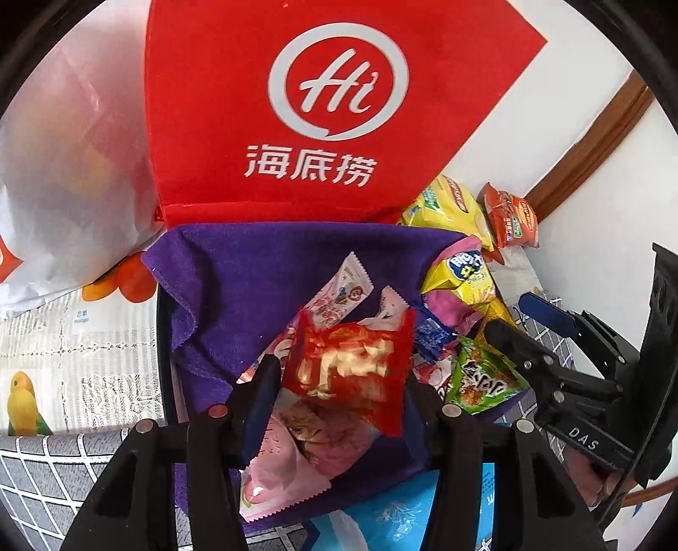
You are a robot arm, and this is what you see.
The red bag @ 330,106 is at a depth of 13 centimeters.
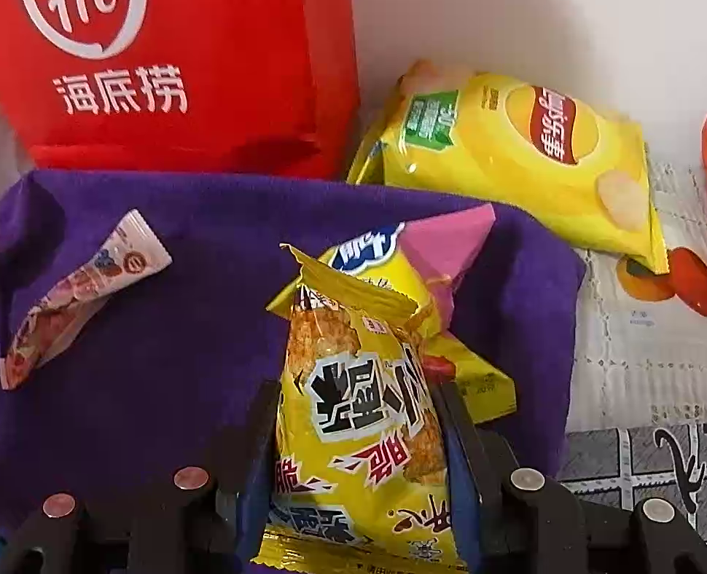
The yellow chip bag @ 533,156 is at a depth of 22 centimeters.
